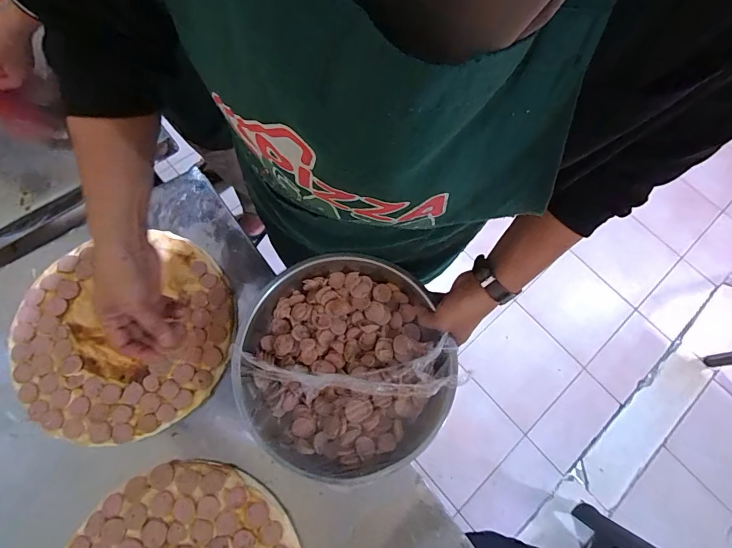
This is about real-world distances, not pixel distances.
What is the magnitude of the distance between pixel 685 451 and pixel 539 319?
686 millimetres

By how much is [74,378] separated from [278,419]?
271 millimetres

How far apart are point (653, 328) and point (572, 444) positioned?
21.26 inches

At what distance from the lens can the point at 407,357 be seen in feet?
1.65

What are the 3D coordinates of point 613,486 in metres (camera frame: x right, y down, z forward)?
(0.757, 0.649, 1.206)

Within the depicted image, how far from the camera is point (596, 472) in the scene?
1220 millimetres

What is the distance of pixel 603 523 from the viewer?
1.08 m

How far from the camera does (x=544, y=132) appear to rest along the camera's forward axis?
8.09 inches

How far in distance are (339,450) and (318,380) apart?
8.9 cm

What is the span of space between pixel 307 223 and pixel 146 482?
0.37 metres

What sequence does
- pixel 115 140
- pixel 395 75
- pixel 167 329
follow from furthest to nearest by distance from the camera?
pixel 167 329 > pixel 115 140 > pixel 395 75

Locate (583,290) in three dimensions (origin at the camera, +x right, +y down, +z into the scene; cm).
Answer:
(83.3, 6.0, 148.2)

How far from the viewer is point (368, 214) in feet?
0.88

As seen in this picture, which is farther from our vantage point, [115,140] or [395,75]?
[115,140]

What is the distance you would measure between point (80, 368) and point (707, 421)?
74.27 inches

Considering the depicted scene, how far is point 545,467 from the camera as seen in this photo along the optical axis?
47.68 inches

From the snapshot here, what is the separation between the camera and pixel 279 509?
1.527 ft

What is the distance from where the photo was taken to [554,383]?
131.5cm

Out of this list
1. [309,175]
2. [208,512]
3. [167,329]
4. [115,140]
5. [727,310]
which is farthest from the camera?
[727,310]

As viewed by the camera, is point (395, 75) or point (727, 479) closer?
point (395, 75)

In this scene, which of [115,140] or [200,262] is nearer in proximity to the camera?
[115,140]

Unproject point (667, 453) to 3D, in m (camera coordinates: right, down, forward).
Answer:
(1.090, 0.647, 1.422)

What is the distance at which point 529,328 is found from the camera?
4.582ft
